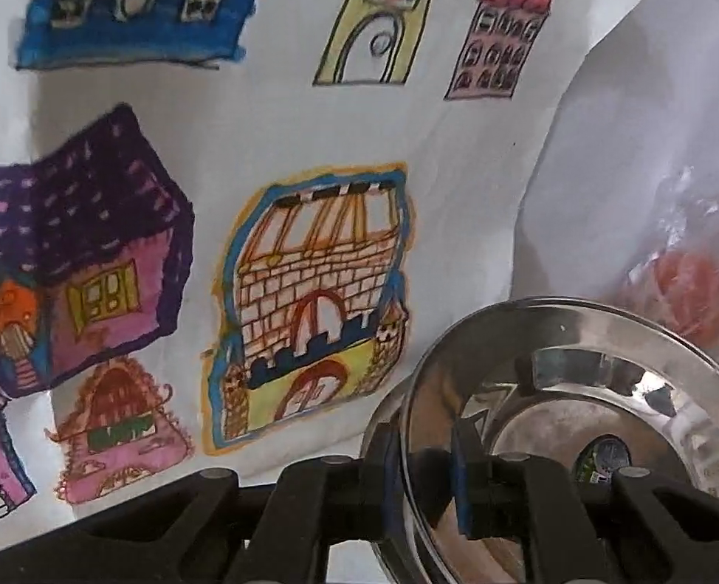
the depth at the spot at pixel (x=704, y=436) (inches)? 7.5
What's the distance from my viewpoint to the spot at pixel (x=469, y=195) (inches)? 8.1
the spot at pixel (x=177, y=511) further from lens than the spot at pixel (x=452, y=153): No
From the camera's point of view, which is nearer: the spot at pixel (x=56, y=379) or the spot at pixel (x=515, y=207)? spot at pixel (x=56, y=379)
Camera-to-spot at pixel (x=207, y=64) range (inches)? 4.7
